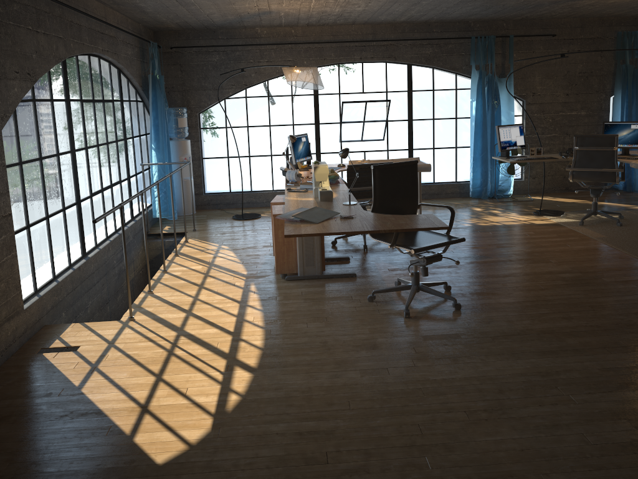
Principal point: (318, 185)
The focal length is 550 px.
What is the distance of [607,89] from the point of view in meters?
8.02

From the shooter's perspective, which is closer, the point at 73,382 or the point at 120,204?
the point at 73,382

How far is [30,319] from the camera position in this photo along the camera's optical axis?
3.67 metres

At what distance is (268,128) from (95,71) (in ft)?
29.2

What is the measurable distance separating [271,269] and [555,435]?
117 inches

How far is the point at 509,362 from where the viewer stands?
3.09m

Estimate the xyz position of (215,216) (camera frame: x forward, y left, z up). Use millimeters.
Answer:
(7456, 1406, -408)

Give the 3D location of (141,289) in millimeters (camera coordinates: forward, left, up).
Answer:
(6352, 2055, -1189)

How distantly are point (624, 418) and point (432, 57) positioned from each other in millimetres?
6027

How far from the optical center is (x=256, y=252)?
5.54 metres

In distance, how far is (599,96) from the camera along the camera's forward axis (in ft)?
26.3

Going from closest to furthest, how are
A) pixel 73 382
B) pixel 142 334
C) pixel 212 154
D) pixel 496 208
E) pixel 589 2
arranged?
pixel 73 382 < pixel 142 334 < pixel 589 2 < pixel 496 208 < pixel 212 154

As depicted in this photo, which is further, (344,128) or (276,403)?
(344,128)

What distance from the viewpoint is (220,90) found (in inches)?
303

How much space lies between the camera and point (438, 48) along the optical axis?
7788mm

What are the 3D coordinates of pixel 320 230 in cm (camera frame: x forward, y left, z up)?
(323, -1, -26)

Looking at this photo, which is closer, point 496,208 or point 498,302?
point 498,302

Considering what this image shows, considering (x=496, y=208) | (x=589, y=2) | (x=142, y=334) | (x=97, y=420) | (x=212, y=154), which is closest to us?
(x=97, y=420)

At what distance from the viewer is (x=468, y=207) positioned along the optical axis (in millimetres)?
7393

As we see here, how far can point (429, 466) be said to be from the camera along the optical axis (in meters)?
2.24

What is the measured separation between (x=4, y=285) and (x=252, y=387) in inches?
67.0

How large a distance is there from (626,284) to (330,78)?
1833 cm

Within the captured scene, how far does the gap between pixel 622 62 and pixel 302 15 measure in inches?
189
